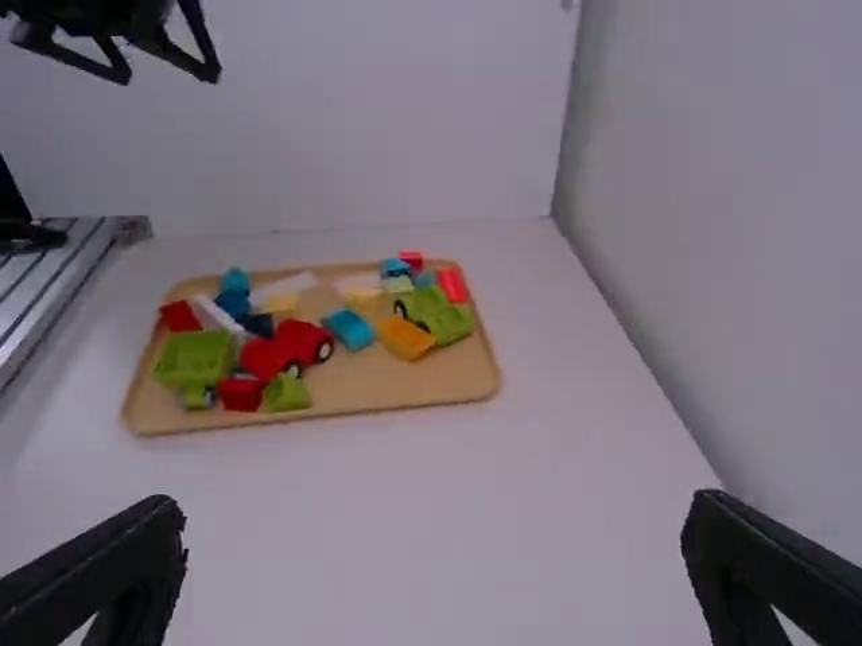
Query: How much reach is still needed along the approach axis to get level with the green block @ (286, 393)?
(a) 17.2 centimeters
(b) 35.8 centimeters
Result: (b)
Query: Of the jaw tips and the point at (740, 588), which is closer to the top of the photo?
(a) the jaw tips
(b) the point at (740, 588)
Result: (a)
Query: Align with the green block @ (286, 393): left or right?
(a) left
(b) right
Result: (a)
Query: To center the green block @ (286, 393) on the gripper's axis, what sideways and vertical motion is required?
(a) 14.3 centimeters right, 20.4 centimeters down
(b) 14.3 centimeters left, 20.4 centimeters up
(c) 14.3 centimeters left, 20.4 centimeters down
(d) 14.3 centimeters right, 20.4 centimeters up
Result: (c)
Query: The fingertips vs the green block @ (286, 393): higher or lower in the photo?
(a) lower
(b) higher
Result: (a)
